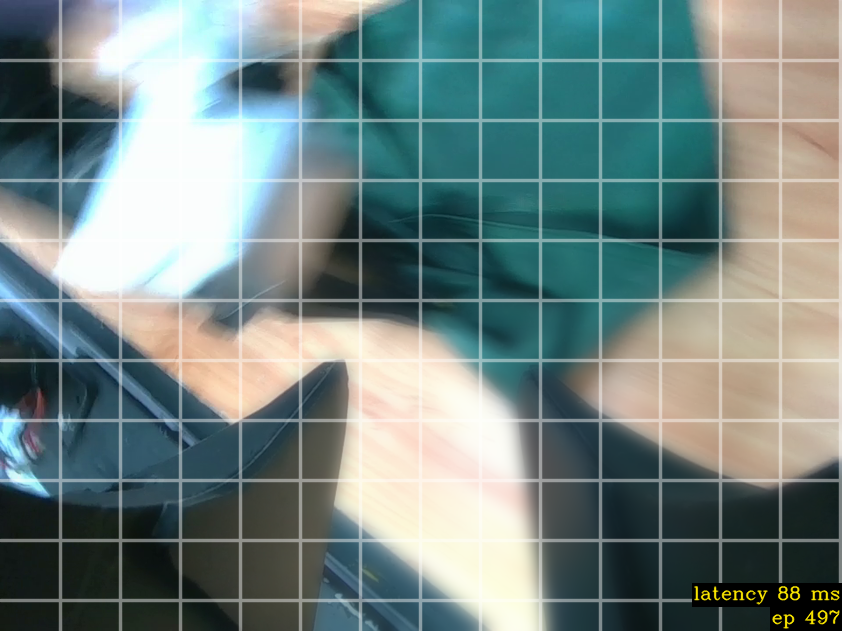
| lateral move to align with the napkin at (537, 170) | right 52 mm |
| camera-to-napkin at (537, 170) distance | 278 mm |
